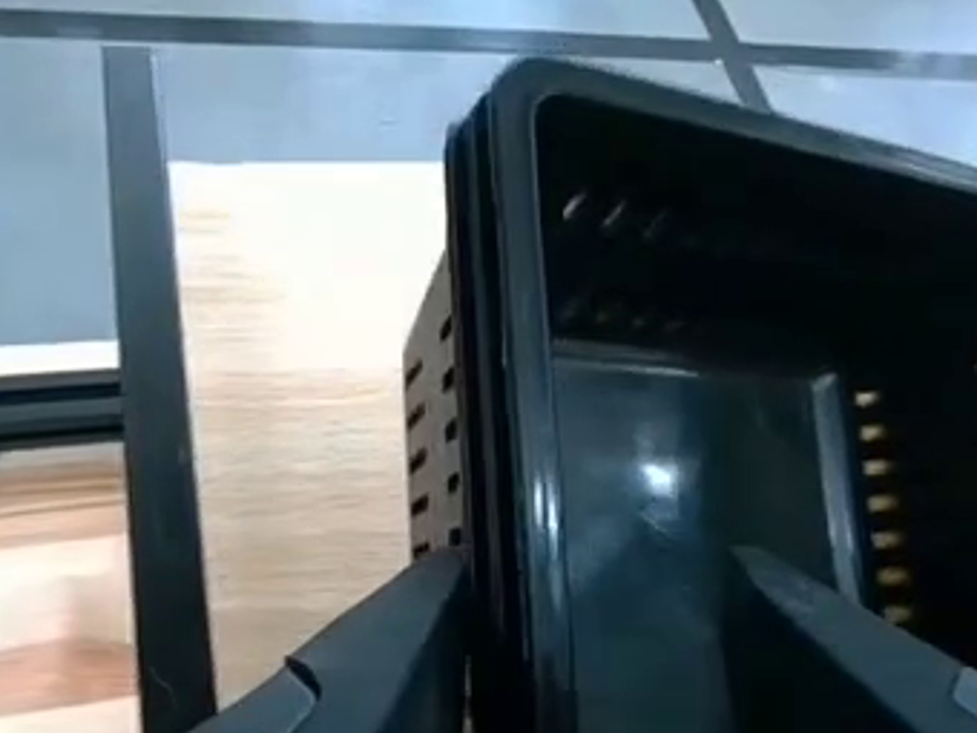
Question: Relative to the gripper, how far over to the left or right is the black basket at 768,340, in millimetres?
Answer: 30mm to the right, more or less.

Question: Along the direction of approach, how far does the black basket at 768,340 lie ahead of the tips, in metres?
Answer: 0.054m from the fingertips.

